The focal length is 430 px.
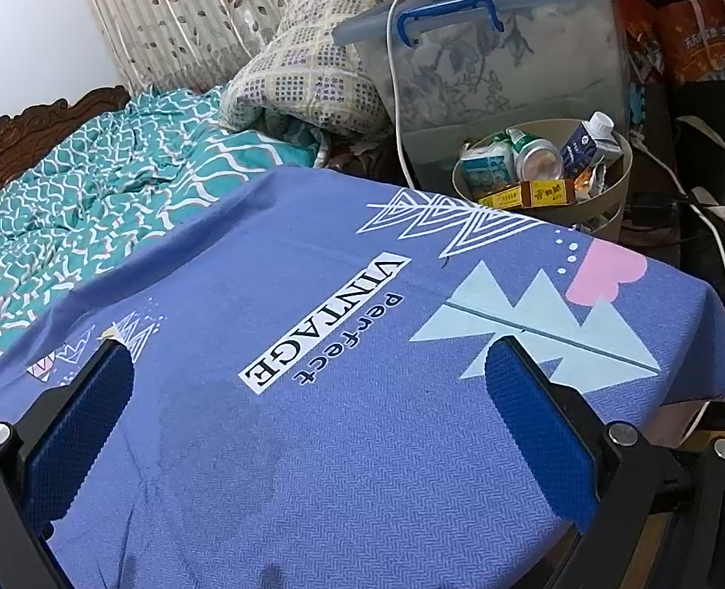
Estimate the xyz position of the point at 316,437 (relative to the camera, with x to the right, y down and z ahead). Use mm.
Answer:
(-28, 92, 266)

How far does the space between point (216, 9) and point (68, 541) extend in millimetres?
1832

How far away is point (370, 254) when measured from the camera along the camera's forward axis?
1.334 ft

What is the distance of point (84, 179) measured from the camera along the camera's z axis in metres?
1.55

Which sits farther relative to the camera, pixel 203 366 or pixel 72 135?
pixel 72 135

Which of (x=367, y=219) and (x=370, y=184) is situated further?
(x=370, y=184)

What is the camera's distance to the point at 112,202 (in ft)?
3.64

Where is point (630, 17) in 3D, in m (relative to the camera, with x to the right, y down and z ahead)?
(0.774, -0.703, 0.829)

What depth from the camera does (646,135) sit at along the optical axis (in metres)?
0.72

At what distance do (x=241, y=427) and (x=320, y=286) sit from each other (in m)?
0.16

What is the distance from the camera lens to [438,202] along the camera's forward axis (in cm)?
41.7

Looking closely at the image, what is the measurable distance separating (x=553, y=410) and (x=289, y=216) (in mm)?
509

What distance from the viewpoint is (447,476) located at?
0.22 metres

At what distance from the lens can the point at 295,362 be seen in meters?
0.33

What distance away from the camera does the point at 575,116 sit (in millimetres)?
516

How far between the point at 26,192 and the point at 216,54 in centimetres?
112.7

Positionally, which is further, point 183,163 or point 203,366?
point 183,163
